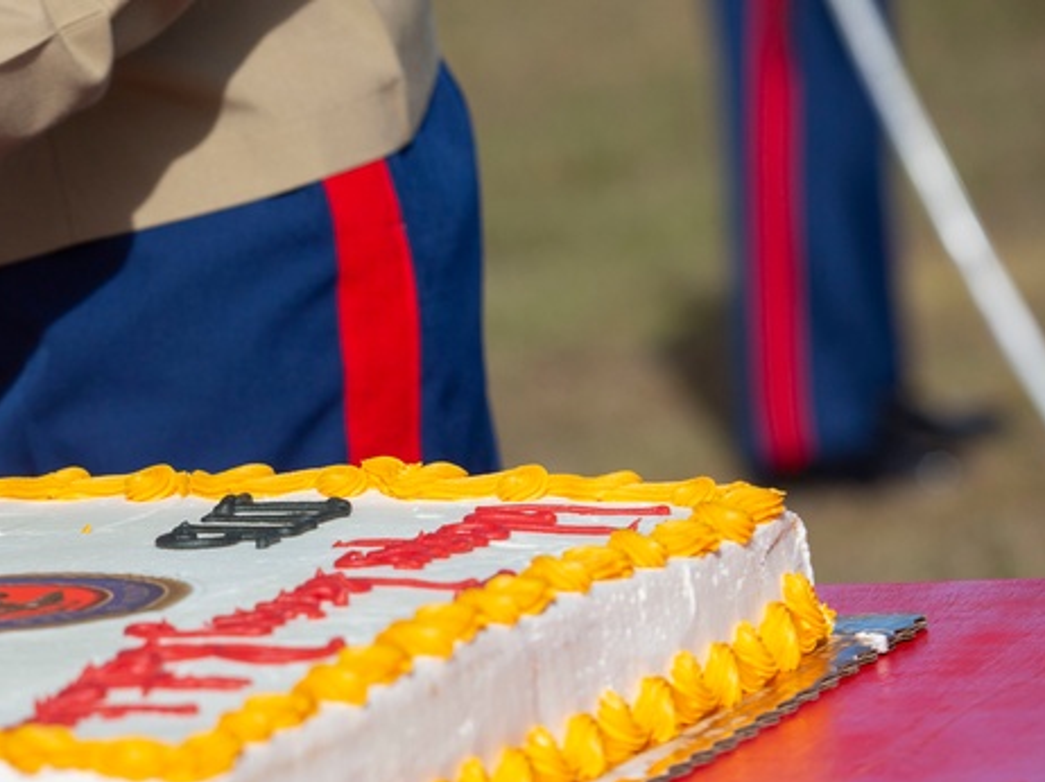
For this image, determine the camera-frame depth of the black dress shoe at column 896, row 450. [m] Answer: 4.149
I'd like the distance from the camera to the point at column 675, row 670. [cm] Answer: 153.0
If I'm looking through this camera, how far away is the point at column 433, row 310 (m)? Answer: 1.875
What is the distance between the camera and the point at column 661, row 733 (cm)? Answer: 150.9
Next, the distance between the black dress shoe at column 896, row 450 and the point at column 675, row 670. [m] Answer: 2.688
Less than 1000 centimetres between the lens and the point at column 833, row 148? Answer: Yes.
